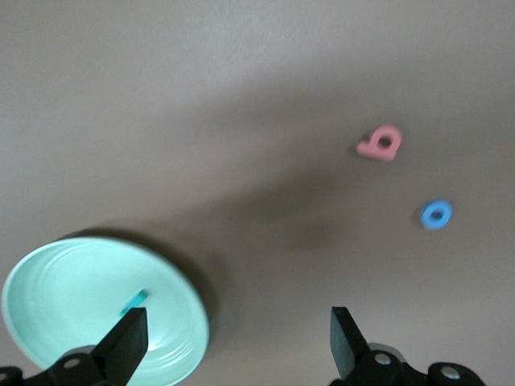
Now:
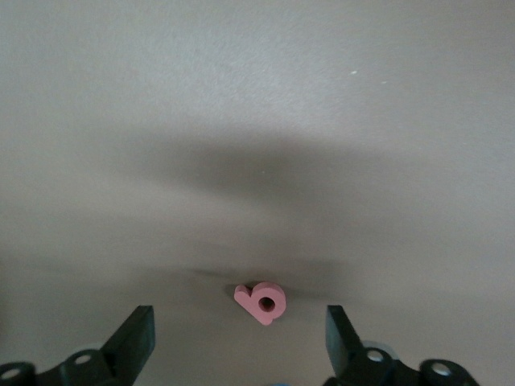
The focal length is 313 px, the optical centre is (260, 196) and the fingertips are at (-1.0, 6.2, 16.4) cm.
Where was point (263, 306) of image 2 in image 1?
[382, 146]
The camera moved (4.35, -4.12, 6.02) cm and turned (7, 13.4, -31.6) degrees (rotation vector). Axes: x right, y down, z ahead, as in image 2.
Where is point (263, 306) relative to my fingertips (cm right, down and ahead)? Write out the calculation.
Same point in image 1: (382, 146)
Lens distortion: small
Without the rotation = (382, 146) rotated by (-7, -13.4, 31.6) degrees = (304, 232)
Shift in y = 232 - 306 = -74 px
Pixels from centre = 232 - 196 = 36 px
Depth = (focal length × move down - pixels from centre × move ahead) / shift = (313 × (-4.12) - 36 × 6.02) / (-74) = (-1289.56 - 216.72) / (-74) = -1506.28 / (-74) = 20.4 cm
Right of the camera = (x - centre x) × depth / focal length = (263 - 260) × 20.4 / 313 = 0.2 cm
Down from the camera = (y - centre y) × depth / focal length = (306 - 196) × 20.4 / 313 = 7.2 cm
Offset = (right, down, depth) - fingertips = (0.2, 7.2, 20.4) - (-1.0, 6.2, 16.4) = (1.2, 1.0, 4.0) cm
Between the fingers? no
